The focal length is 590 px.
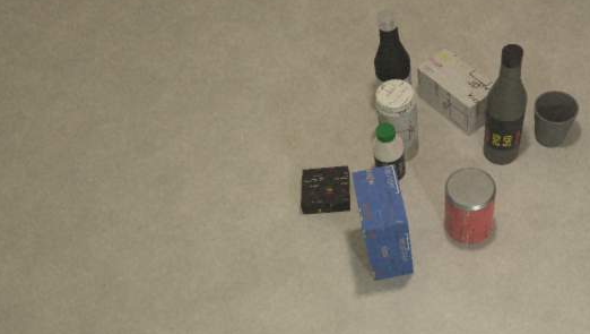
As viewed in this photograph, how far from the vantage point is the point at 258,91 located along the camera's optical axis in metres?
1.189

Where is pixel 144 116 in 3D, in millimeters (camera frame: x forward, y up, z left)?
(1213, 99, 293)

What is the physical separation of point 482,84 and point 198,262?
55.8cm

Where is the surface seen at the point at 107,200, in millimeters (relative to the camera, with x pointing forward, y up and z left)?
(1105, -61, 331)

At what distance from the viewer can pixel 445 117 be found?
1.048 meters

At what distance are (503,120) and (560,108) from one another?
0.151 meters

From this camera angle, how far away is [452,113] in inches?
40.11

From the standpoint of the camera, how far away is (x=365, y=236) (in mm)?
786

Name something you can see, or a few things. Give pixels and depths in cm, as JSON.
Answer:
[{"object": "bottle", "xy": [505, 109], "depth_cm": 85.9}, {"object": "box", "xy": [383, 222], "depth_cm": 77.6}]

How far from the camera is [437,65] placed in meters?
1.027

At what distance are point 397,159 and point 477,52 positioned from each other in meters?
0.347

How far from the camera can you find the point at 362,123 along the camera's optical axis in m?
1.085

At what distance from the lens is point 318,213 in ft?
3.251

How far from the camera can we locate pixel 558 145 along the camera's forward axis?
96.4 cm
